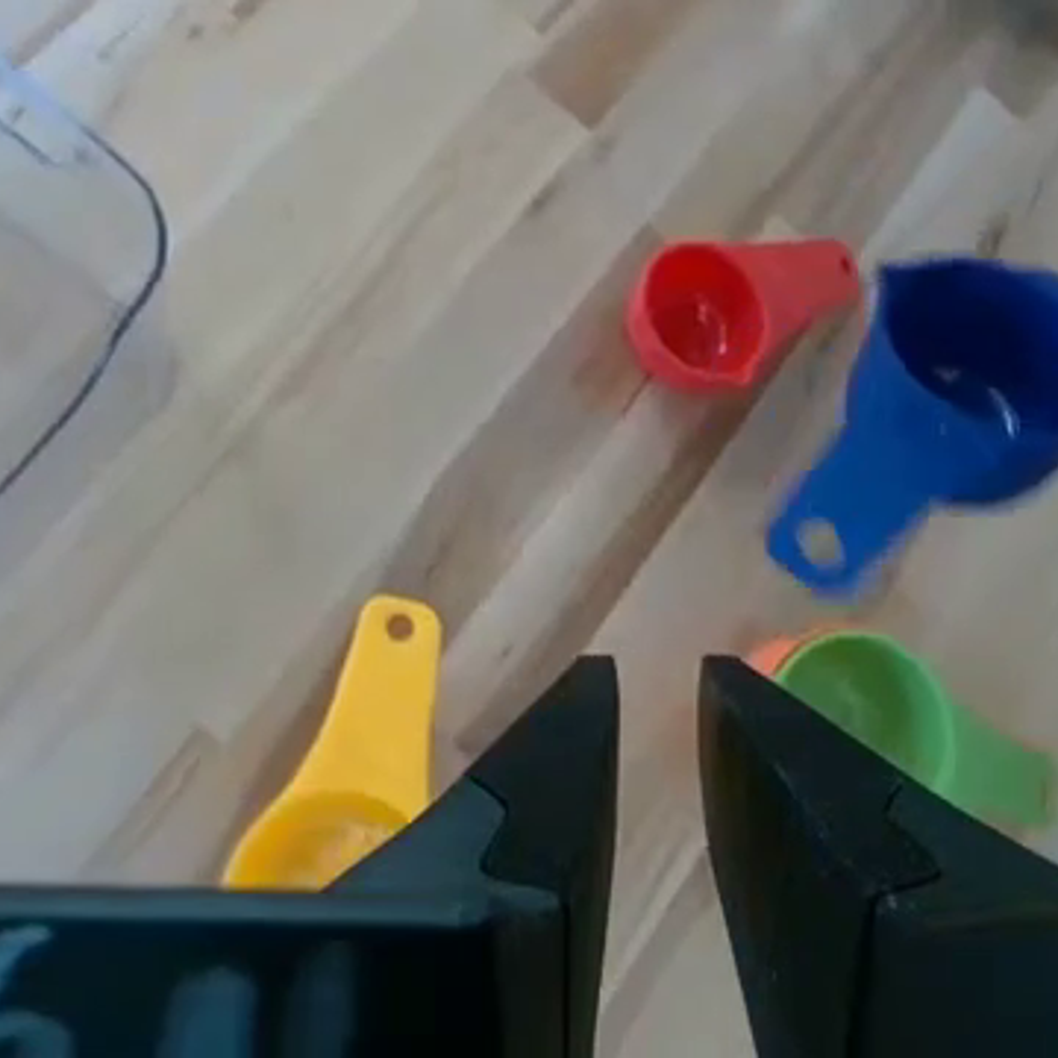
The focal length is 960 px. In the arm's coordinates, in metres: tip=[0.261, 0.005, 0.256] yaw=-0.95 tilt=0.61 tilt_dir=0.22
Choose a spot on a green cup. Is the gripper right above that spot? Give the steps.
Green cup: pixel (853, 674)
Where the gripper would land: (435, 728)
Offset right in the picture ~ 0.168 m
Offset up in the picture ~ 0.021 m
Picture right, in the arm's axes = (cos(yaw), sin(yaw)) = (cos(-0.95), sin(-0.95)) = (0.582, -0.813)
Picture up, in the arm's axes = (-sin(yaw), cos(yaw)) = (0.813, 0.582)
Move = offset right * picture right + offset up * picture up = 0.168 * (0.582, -0.813) + 0.021 * (0.813, 0.582) = (0.115, -0.124) m
Target = tip + move = (0.261, 0.005) + (0.115, -0.124) = (0.376, -0.119) m
Length of the move = sqrt(0.115**2 + (-0.124)**2) = 0.169 m
Lined up (within 0.02 m)? 0.169 >= 0.02, so no
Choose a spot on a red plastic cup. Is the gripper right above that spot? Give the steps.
Red plastic cup: pixel (730, 298)
Where the gripper would land: (435, 728)
Offset right in the picture ~ 0.123 m
Offset up in the picture ~ 0.182 m
Picture right, in the arm's axes = (cos(yaw), sin(yaw)) = (cos(-0.95), sin(-0.95)) = (0.582, -0.813)
Picture up, in the arm's axes = (-sin(yaw), cos(yaw)) = (0.813, 0.582)
Move = offset right * picture right + offset up * picture up = 0.123 * (0.582, -0.813) + 0.182 * (0.813, 0.582) = (0.220, 0.006) m
Target = tip + move = (0.261, 0.005) + (0.220, 0.006) = (0.481, 0.011) m
Length of the move = sqrt(0.220**2 + 0.006**2) = 0.220 m
Lined up (within 0.02 m)? 0.220 >= 0.02, so no
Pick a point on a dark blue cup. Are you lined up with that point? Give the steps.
Dark blue cup: pixel (944, 351)
Where the gripper would land: (435, 728)
Offset right in the picture ~ 0.140 m
Offset up in the picture ~ 0.111 m
Picture right, in the arm's axes = (cos(yaw), sin(yaw)) = (cos(-0.95), sin(-0.95)) = (0.582, -0.813)
Picture up, in the arm's axes = (-sin(yaw), cos(yaw)) = (0.813, 0.582)
Move = offset right * picture right + offset up * picture up = 0.140 * (0.582, -0.813) + 0.111 * (0.813, 0.582) = (0.172, -0.049) m
Target = tip + move = (0.261, 0.005) + (0.172, -0.049) = (0.433, -0.044) m
Length of the move = sqrt(0.172**2 + (-0.049)**2) = 0.179 m
Lined up (within 0.02 m)? 0.179 >= 0.02, so no
